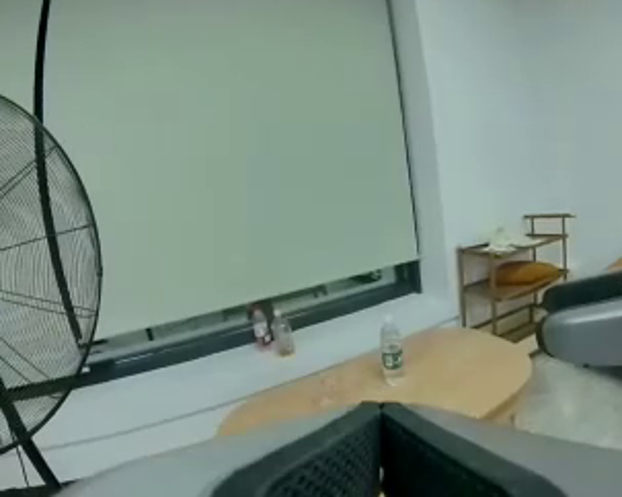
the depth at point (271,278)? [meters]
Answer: 1.5
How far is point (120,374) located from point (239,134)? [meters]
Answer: 1.3
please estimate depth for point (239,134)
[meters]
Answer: 1.4
